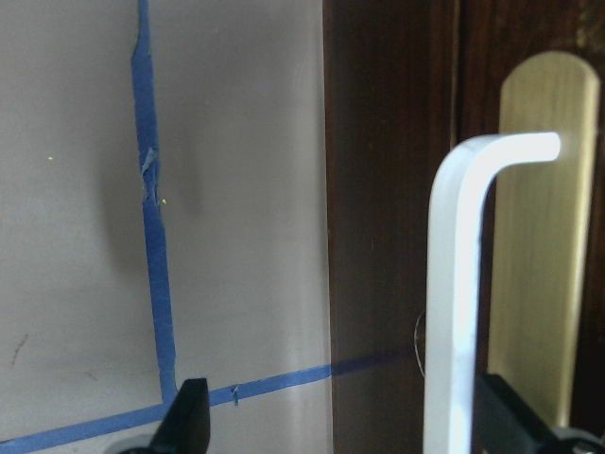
up or down, tool frame, gripper line to the pale handle seen at (452, 284), how far 4.7 cm up.
Is the pale handle seen at (452, 284) leftward or rightward of the gripper? Right.
